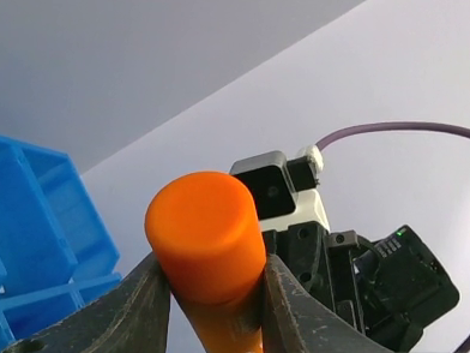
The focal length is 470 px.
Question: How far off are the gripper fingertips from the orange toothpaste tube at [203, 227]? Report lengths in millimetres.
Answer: 36

